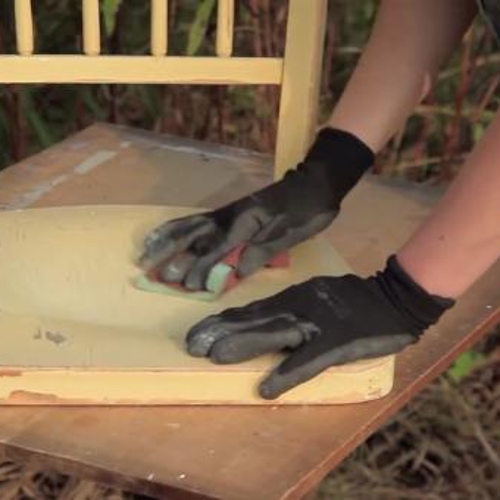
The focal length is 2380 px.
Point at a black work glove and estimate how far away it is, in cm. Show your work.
Position in the image: (319, 324)
Opposite edges: (187, 350), (452, 300)
Apparent size = √((452 - 187)² + (350 - 300)²) = 270 px
Real size ≈ 21.7 cm
Depth = focal length × real size / apparent size = 2380 × 21.7 / 270 = 191.3 cm
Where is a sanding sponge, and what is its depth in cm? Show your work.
Position in the image: (213, 281)
Opposite edges: (136, 287), (290, 261)
Apparent size = √((290 - 136)² + (287 - 261)²) = 156 px
Real size ≈ 13.4 cm
Depth = focal length × real size / apparent size = 2380 × 13.4 / 156 = 204.4 cm
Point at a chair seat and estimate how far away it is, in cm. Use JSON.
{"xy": [87, 319], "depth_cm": 196.8}
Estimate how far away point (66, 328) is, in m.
1.945
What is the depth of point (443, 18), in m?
2.165
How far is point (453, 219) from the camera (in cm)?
190.5
